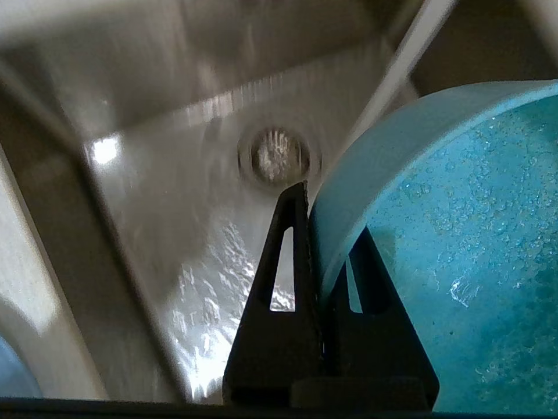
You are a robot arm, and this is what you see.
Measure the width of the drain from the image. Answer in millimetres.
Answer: about 88 mm
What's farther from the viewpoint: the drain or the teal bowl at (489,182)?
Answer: the drain
